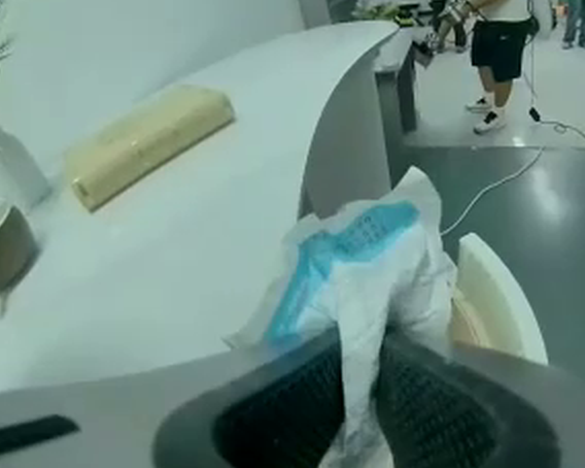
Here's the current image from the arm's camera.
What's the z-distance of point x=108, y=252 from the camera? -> 28.6 centimeters, roughly.
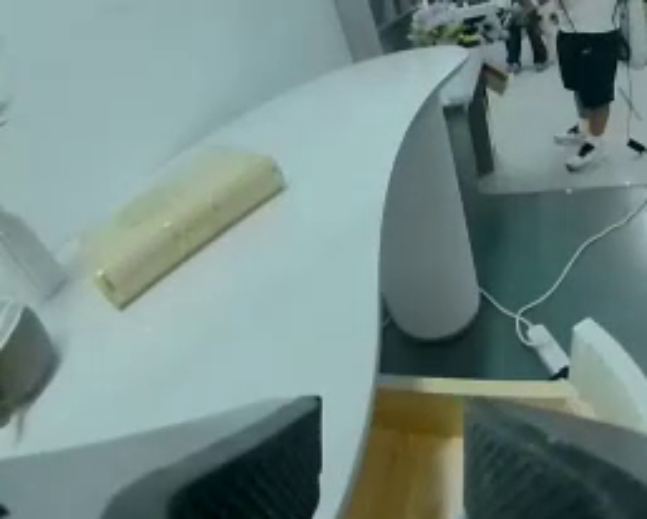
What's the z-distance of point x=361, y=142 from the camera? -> 46.9 centimeters, roughly.
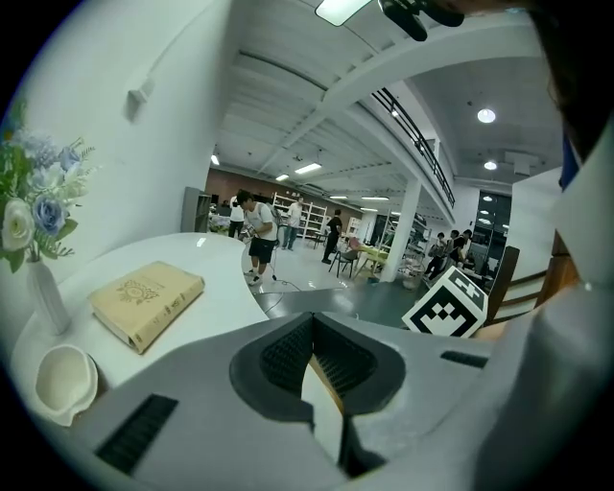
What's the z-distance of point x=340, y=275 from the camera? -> 332.2 centimeters, roughly.
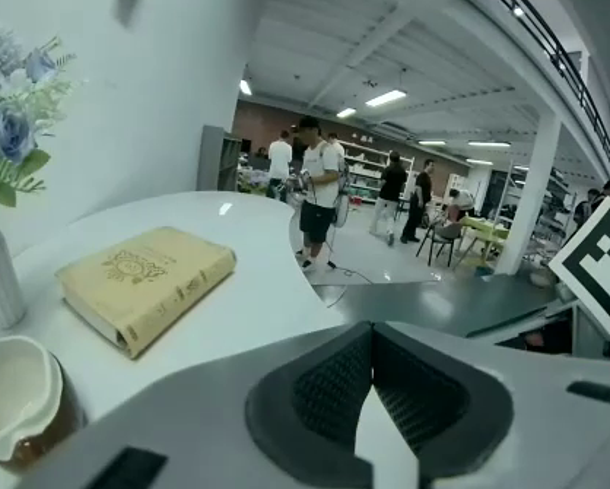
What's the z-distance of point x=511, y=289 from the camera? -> 186.7 centimeters, roughly.
